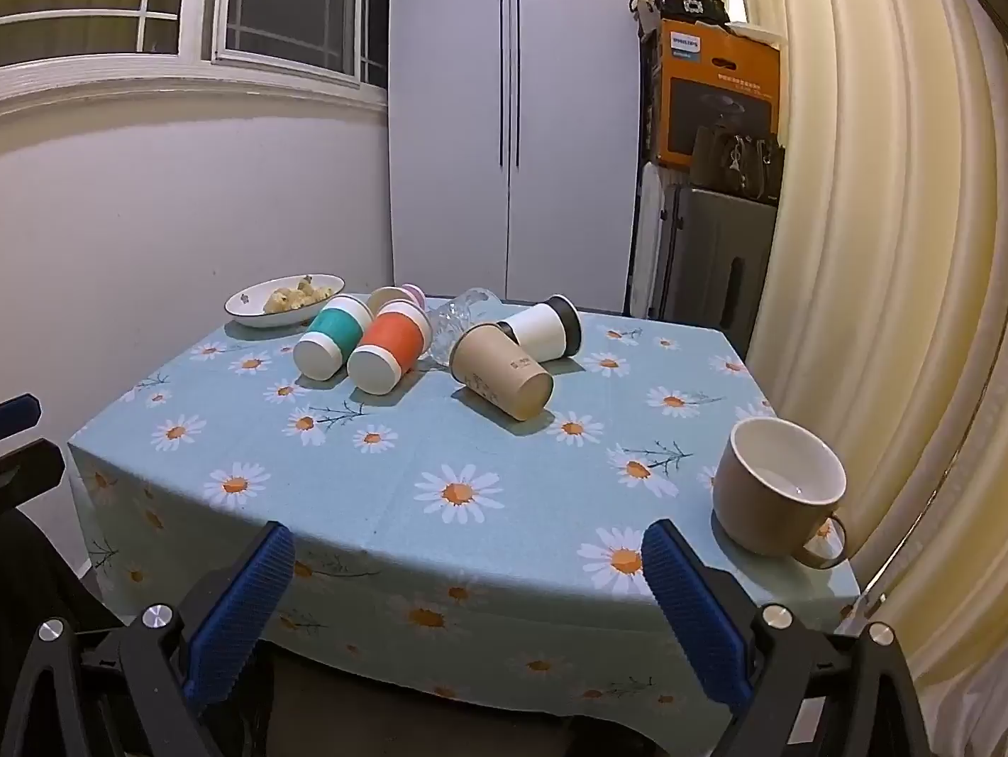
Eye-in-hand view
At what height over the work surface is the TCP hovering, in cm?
About 12.9 cm.
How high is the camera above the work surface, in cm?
About 22.9 cm.
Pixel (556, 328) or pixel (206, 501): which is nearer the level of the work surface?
Pixel (206, 501).
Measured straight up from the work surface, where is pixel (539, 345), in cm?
About 3.2 cm.
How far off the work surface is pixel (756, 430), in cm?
About 6.2 cm.
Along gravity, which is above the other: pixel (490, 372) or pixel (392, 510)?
Pixel (490, 372).
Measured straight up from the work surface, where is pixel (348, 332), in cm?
About 4.4 cm.
